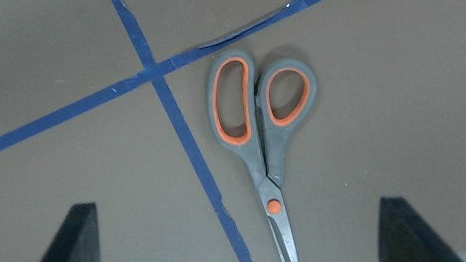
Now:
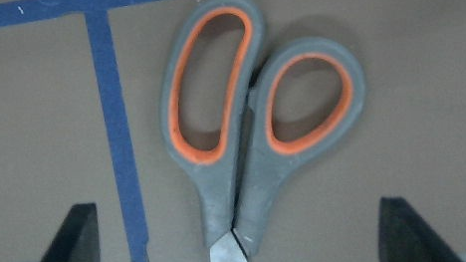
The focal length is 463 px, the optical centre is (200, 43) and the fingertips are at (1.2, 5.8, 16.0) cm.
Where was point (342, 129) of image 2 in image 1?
[309, 103]
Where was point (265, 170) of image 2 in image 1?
[275, 137]
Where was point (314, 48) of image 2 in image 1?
[282, 65]
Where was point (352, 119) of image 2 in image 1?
[313, 96]
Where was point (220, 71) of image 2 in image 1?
[236, 92]
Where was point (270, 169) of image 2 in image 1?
[278, 136]
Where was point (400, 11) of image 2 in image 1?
[323, 32]
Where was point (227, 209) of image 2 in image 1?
[261, 164]
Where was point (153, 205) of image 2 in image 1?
[219, 176]
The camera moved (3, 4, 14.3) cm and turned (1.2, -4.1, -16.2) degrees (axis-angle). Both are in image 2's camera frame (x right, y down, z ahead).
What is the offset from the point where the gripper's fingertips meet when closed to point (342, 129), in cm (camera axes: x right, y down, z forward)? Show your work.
Match in image 1: (309, 103)
Lens distortion: small
Corrected for the turn = (309, 103) rotated by (-1.2, 4.1, 16.2) degrees = (322, 147)
Disparity in x = 322 - 342 = -20 px
Pixels from centre = 322 - 200 = 122 px
Depth = (focal length · move right - pixels from centre · move ahead) / disparity = (463 · 3 - 122 · 14.3) / (-20) = (1389 - 1744.6) / (-20) = -355.6 / (-20) = 17.8 cm
Right of the camera = (x - centre x) · depth / focal length = (342 - 200) · 17.8 / 463 = 5.5 cm
Down from the camera = (y - centre y) · depth / focal length = (129 - 43) · 17.8 / 463 = 3.3 cm
From the fingertips = (right, down, depth) - fingertips = (5.5, 3.3, 17.8) - (1.2, 5.8, 16.0) = (4.3, -2.5, 1.8) cm
Would closing now pinch that exact spot? no
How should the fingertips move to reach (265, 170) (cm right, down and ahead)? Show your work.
Match in image 1: (275, 137)
Lens distortion: small, but there's too little parallax to triangulate reliably
Estimated depth ≈ 18.8 cm
Right of the camera = (x - centre x) · depth / focal length = (265 - 200) · 18.8 / 463 = 2.6 cm
Down from the camera = (y - centre y) · depth / focal length = (170 - 43) · 18.8 / 463 = 5.2 cm
From the fingertips = (right, down, depth) - fingertips = (2.6, 5.2, 18.8) - (1.2, 5.8, 16.0) = (1.4, -0.6, 2.8) cm
Would closing now pinch that exact spot? no
